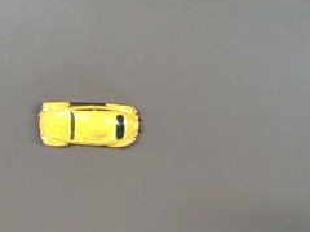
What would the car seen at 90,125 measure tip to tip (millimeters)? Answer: From one end to the other, the car seen at 90,125 is roughly 108 mm.
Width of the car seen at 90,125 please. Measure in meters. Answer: The car seen at 90,125 measures 0.045 m across.
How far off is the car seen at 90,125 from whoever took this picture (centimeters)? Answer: The distance from the camera to the car seen at 90,125 is 51.6 cm.
